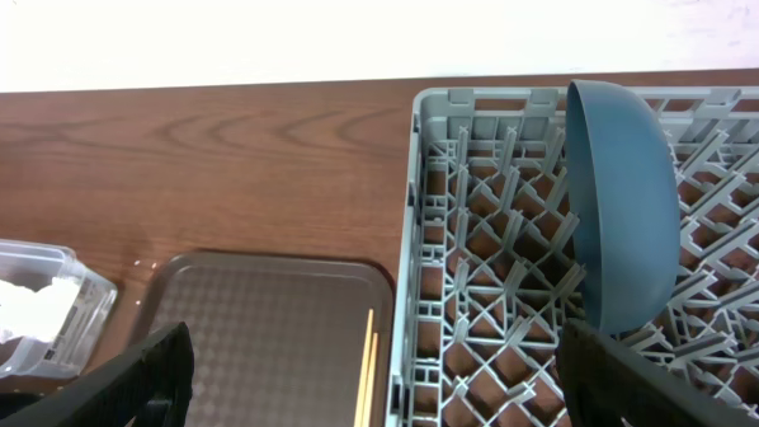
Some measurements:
If I wanted my jaws lined up with the blue plate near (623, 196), how far would I slide sideways? In metres, please.

0.142 meters right

Sideways distance, fingertips to the chopstick near (369, 329)? In metres, please.

0.011 meters left

From the fingertips, how far forward (along the gripper axis) is the chopstick near (369, 329)? In metres, please.

about 0.280 meters

Advance the TCP 0.3 meters along its approach direction: would it remain short of the blue plate? Answer yes or no.

no

